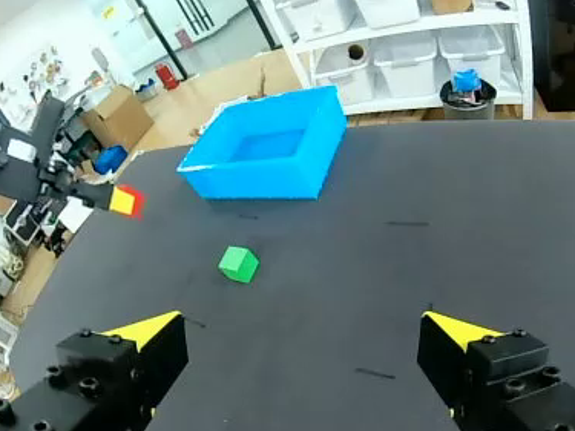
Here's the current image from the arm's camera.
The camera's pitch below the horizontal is 41 deg.
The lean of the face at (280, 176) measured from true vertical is 2 deg.
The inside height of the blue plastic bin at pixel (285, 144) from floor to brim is 7 centimeters.
